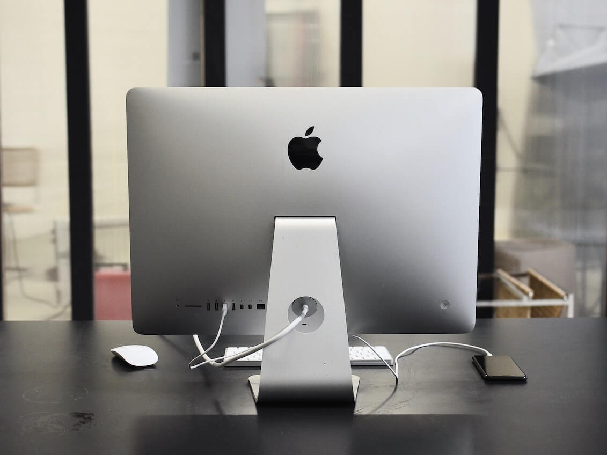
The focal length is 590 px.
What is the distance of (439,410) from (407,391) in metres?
0.09

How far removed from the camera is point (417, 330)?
1.07 m

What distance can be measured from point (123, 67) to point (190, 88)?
6.37ft

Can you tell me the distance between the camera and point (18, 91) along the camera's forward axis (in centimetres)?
278

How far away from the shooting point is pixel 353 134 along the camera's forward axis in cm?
100

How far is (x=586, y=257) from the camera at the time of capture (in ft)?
9.67

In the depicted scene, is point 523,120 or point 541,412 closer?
point 541,412

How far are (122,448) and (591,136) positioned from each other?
2.75 m

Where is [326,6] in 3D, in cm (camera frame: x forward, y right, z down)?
(281, 11, -105)

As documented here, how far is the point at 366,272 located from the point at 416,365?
0.82 feet

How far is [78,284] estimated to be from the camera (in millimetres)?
2881

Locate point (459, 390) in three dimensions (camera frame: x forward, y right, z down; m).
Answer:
(1.03, 0.27, 0.28)

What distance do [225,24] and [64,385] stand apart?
2.15 m

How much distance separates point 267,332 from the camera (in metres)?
0.97

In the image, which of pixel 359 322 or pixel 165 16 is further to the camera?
pixel 165 16

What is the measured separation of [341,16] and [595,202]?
5.04ft

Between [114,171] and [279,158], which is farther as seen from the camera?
[114,171]

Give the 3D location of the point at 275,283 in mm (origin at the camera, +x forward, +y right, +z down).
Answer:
(981, -48, 93)

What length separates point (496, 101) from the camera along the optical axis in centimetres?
283

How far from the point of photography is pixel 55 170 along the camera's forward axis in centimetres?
282

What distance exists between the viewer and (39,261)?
2.88 meters
